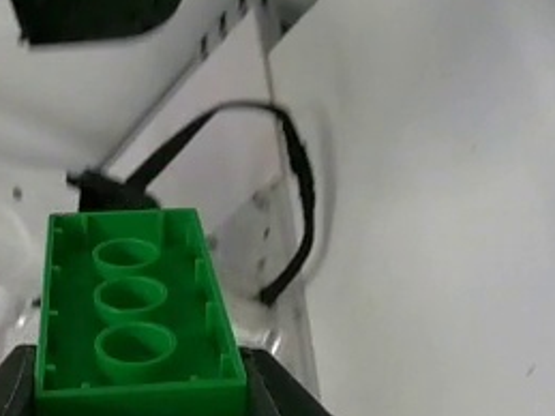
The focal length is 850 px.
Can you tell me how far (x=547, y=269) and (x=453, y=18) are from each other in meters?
0.193

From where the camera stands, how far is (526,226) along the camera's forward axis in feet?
1.435

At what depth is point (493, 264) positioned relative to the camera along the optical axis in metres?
0.444

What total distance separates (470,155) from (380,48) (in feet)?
0.450

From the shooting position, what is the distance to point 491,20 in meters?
0.513

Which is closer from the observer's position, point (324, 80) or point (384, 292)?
point (384, 292)

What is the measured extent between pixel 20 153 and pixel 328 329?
20.82 inches

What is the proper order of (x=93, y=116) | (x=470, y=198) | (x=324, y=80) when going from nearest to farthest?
(x=470, y=198) < (x=324, y=80) < (x=93, y=116)

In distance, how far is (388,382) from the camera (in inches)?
18.51

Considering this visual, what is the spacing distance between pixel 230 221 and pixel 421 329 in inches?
8.57

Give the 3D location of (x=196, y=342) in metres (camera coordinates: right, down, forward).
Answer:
(-0.014, 0.023, 0.141)

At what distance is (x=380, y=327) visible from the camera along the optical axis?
0.491 m

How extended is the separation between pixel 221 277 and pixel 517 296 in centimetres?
21.3

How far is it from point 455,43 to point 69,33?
0.288 meters

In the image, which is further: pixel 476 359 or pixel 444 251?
pixel 444 251

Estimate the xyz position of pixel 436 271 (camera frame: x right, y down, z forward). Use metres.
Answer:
(0.085, 0.035, 0.474)

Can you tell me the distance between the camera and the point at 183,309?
0.151m

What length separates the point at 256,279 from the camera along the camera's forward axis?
57.8 cm

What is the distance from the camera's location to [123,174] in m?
0.831

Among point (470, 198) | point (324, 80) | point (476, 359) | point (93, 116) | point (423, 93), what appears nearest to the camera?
point (476, 359)

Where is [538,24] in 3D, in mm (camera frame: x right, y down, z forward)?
(139, -98, 482)

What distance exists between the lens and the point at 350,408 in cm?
48.6
